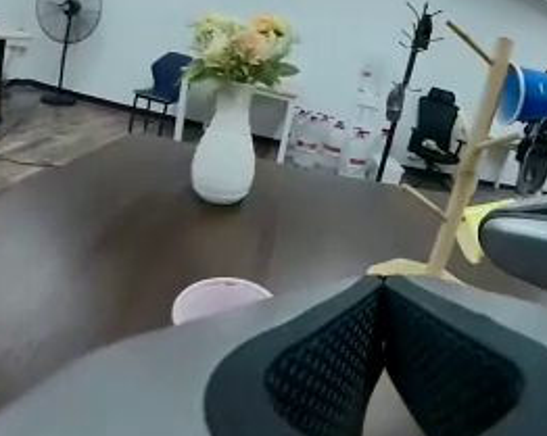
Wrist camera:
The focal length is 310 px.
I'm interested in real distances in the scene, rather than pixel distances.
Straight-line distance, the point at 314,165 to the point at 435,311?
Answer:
3120 mm
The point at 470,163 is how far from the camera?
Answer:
284 mm
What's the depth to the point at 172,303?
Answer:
338 mm
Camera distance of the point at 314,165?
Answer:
3132 mm
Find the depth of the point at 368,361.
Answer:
97 mm
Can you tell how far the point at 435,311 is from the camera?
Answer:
79 mm
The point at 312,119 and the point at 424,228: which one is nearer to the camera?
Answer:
the point at 424,228
